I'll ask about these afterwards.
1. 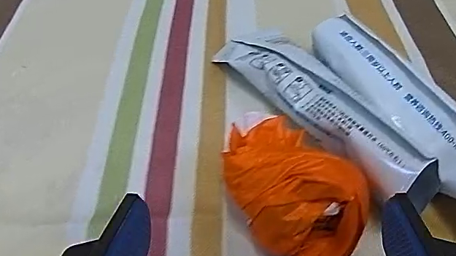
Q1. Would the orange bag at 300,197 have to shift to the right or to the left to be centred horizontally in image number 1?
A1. left

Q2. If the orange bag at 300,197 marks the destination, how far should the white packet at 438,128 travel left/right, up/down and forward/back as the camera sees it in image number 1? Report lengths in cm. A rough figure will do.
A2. 6 left, then 2 down, then 4 back

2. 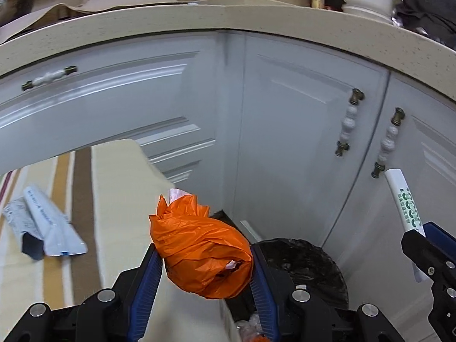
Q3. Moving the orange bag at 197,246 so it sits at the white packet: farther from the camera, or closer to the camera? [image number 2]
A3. farther

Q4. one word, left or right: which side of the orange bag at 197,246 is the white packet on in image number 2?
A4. left

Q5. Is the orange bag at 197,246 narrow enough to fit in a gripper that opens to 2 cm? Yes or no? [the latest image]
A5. No

